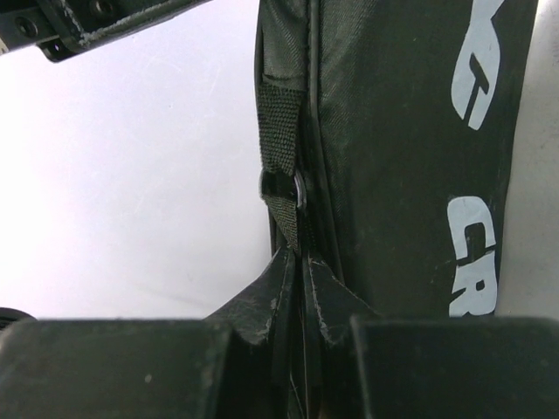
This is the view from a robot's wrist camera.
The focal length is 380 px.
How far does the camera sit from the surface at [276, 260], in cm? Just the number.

12.5

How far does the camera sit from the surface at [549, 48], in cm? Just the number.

23.5

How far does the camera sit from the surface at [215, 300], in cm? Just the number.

73.5

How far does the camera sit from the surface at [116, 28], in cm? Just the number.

12.9

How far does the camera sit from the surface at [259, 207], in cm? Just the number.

70.9

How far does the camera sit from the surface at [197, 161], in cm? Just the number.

65.0

